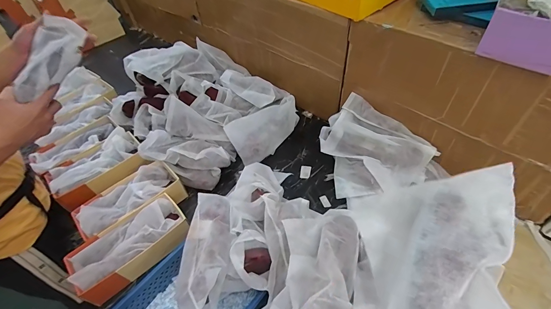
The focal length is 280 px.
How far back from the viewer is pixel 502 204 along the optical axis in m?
0.27

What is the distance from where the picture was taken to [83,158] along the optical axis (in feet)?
3.02

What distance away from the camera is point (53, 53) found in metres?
0.57

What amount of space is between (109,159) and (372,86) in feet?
2.83

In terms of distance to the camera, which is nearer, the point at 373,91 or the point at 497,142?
the point at 497,142

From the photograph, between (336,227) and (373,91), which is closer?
(336,227)

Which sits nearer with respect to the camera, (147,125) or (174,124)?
(174,124)

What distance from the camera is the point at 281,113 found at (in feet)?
3.13

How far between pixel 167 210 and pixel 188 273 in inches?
9.79

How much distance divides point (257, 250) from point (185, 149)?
1.315 ft

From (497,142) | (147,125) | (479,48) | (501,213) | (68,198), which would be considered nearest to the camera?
(501,213)

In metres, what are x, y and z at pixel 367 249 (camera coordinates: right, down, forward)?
(0.115, 0.118, 0.351)

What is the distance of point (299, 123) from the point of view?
42.27 inches

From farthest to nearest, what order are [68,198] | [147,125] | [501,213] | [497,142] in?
[147,125] > [68,198] > [497,142] > [501,213]

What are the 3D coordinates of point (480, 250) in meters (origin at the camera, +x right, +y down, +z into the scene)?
(0.179, 0.085, 0.247)

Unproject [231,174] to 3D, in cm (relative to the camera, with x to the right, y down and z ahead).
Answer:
(-14.8, 6.7, 94.1)

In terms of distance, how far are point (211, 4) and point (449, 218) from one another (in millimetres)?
1171

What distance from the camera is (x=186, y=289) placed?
55.8 cm

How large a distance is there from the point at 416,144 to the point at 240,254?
0.56 meters

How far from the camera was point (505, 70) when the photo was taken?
0.57 m

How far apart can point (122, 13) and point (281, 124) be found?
55.93 inches

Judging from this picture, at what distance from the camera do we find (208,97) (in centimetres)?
93.0

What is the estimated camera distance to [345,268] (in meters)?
0.55
